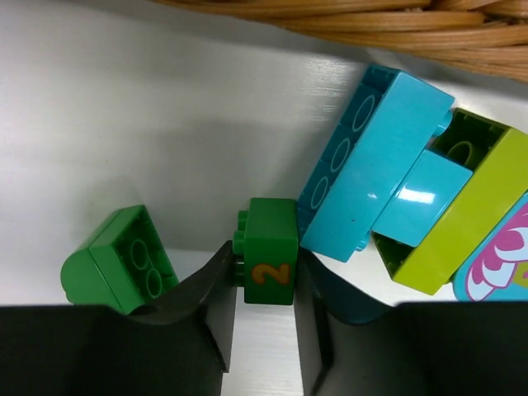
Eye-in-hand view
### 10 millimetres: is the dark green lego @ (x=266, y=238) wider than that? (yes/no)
Yes.

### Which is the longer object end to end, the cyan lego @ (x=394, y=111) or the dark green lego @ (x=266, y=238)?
The cyan lego.

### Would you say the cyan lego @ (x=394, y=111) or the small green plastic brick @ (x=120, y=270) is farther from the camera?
The small green plastic brick.

